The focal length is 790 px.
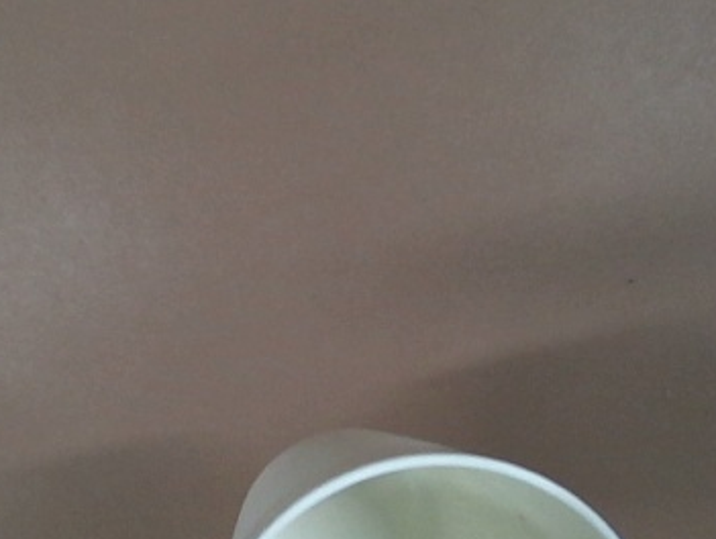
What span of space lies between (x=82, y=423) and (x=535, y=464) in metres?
0.189

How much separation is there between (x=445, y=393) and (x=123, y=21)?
0.648 ft

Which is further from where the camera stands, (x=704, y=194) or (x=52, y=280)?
(x=704, y=194)

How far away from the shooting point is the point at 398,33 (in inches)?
12.70

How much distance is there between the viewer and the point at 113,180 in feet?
1.030

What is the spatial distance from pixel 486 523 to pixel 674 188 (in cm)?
18.8

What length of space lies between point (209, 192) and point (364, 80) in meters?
0.076

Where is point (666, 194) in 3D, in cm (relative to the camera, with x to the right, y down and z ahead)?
(12.2, -2.9, 33.3)

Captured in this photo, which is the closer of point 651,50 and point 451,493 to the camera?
point 451,493

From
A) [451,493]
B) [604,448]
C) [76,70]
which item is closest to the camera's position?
[451,493]

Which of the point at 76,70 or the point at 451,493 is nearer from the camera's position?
the point at 451,493

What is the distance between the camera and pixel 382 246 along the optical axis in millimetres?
324

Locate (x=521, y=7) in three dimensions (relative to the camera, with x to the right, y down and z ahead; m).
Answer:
(0.063, -0.102, 0.326)

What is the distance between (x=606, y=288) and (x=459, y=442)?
0.086 m

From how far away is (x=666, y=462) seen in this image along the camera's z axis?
1.100 feet

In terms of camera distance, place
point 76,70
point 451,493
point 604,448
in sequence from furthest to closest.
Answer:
point 604,448
point 76,70
point 451,493

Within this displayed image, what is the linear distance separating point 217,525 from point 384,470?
0.205 meters

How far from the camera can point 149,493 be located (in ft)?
1.043

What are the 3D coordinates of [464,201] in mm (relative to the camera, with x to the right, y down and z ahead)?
(41, -27, 326)

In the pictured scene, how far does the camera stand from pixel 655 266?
33.3 cm

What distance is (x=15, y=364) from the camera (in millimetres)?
312

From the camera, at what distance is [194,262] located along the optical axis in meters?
0.318

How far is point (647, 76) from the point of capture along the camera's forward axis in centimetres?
33.1
